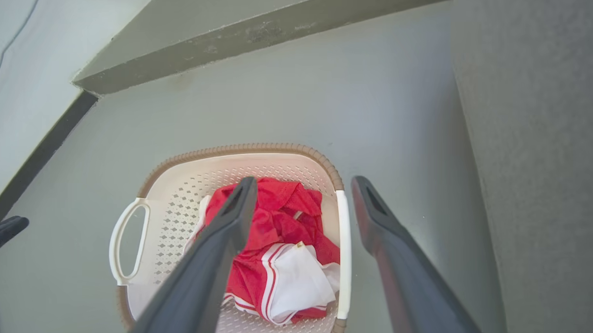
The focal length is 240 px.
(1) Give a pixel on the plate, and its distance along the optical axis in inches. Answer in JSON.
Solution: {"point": null, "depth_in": null}
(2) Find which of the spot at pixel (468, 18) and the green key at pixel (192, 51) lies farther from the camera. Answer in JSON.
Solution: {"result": null}
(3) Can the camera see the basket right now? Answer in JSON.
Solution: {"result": true}
